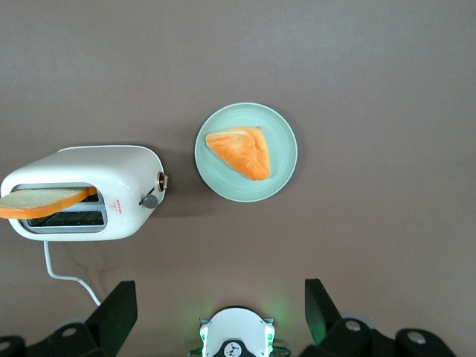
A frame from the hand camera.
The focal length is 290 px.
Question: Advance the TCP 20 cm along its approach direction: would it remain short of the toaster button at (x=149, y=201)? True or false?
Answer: True

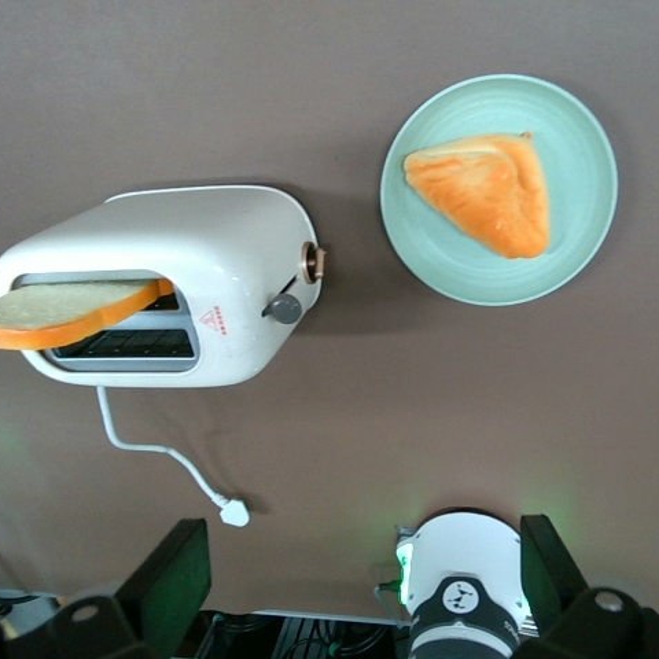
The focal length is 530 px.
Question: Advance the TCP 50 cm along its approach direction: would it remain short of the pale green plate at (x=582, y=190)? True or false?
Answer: False

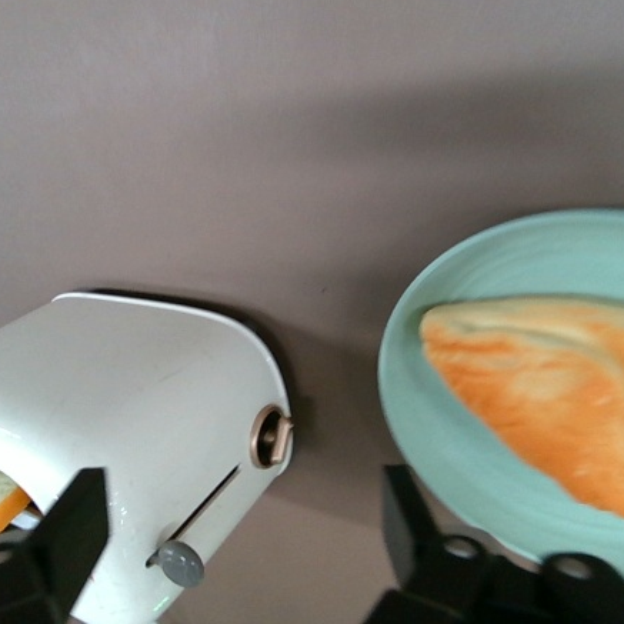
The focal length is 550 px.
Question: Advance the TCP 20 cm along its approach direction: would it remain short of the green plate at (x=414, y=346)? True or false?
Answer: False

